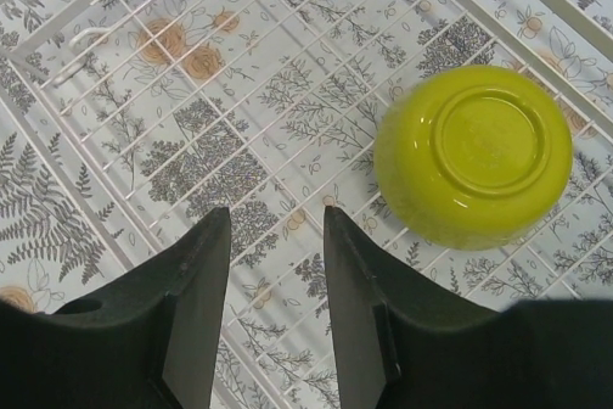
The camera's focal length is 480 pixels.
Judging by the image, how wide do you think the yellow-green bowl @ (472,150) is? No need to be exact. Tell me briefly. 103 mm or so.
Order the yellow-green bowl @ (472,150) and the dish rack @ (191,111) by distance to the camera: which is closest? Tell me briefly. The yellow-green bowl sits closer.
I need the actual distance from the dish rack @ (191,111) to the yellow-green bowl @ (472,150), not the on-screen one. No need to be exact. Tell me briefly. Roughly 211 mm in a straight line.
